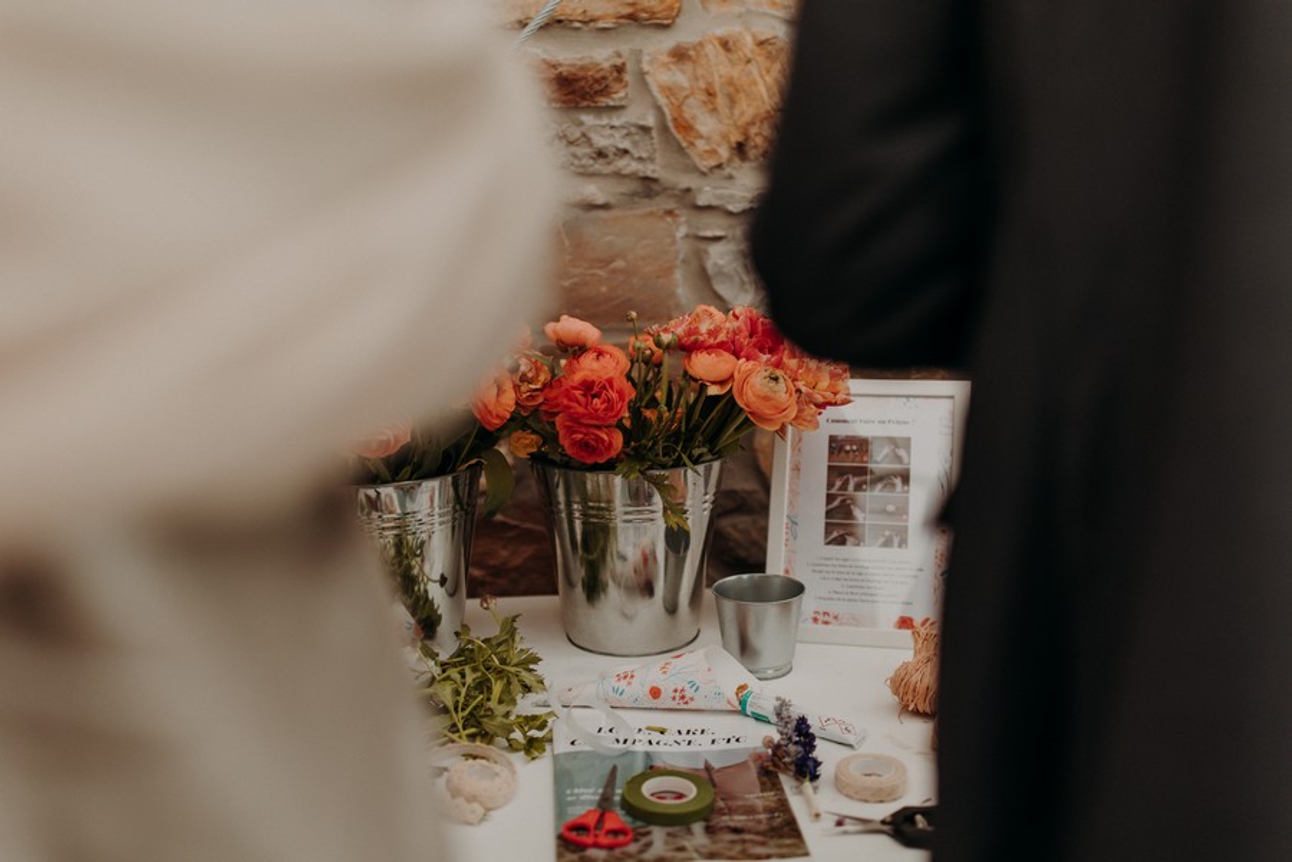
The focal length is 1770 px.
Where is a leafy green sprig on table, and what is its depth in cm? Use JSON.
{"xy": [490, 688], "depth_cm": 157.5}
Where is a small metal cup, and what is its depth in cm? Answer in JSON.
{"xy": [760, 621], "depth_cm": 165.3}
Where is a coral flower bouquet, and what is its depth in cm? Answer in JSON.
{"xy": [656, 394], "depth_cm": 168.2}
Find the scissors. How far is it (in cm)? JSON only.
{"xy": [895, 825], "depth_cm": 140.0}
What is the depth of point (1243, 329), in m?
0.974
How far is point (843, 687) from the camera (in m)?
1.654
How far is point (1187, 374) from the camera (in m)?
0.990
